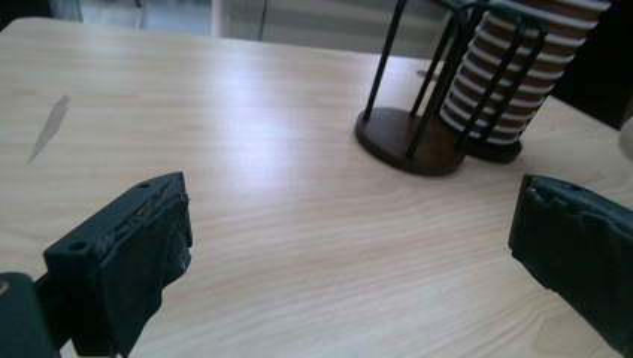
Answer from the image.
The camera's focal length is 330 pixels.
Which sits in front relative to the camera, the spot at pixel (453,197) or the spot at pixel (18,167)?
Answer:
spot at pixel (18,167)
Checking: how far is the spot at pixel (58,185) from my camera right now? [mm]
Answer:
190
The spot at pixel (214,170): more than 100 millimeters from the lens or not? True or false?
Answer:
True.
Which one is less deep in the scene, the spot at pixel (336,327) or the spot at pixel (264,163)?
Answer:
spot at pixel (336,327)
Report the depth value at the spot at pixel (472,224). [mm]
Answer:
244
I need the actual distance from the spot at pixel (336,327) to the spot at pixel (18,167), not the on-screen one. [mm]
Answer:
209
